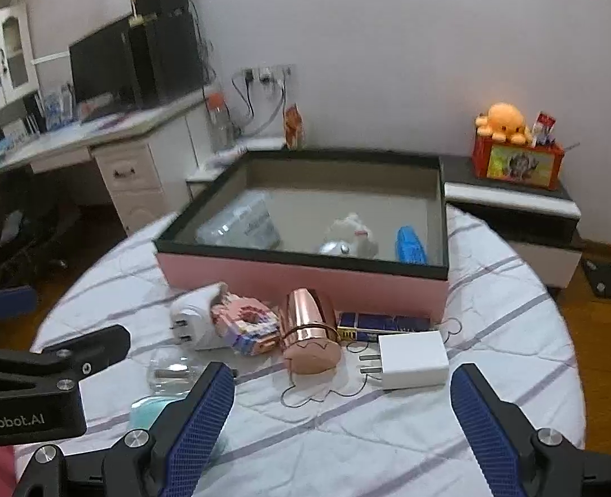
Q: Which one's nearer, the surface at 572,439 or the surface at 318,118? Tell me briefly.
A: The surface at 572,439, it seems.
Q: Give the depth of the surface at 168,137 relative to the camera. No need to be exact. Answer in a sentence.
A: The depth is 118 cm.
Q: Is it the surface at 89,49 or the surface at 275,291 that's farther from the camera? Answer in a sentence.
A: The surface at 89,49 is the farther one.
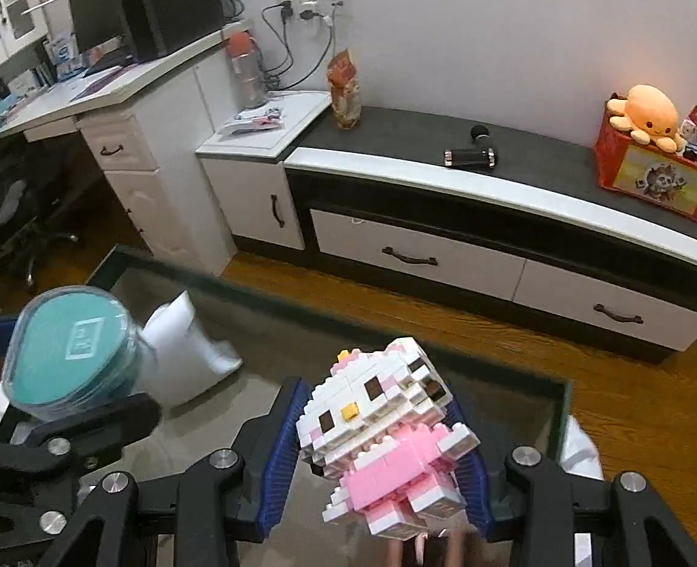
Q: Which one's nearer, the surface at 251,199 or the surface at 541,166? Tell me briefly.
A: The surface at 541,166, it seems.
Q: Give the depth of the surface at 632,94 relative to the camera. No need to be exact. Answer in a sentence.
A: The depth is 59 cm.
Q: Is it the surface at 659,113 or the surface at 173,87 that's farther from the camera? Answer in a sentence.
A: The surface at 173,87 is the farther one.
